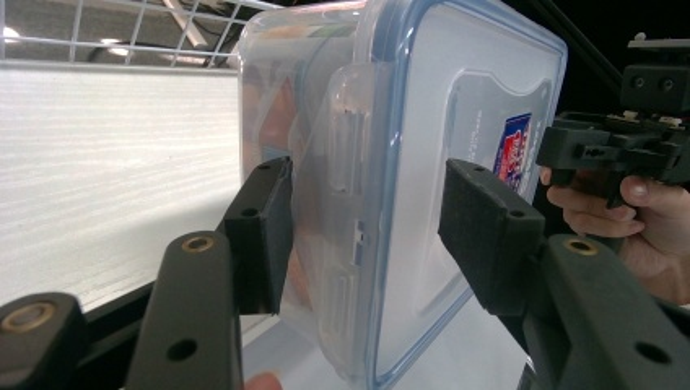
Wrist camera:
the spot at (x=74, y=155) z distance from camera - 33.3 centimetres.
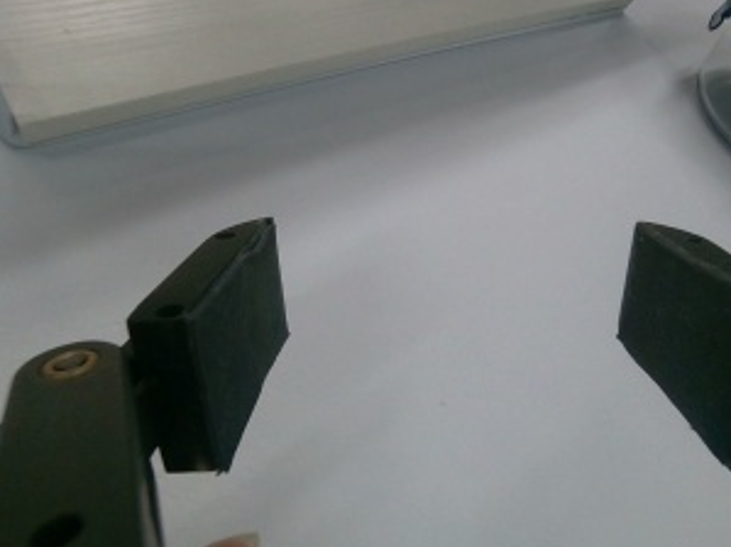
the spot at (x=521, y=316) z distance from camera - 22.0 centimetres.
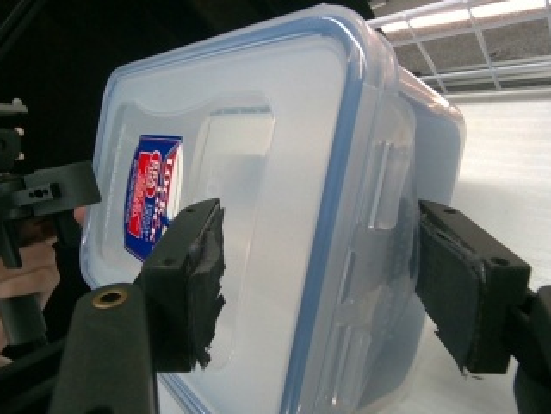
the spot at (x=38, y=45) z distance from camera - 96.4 centimetres.
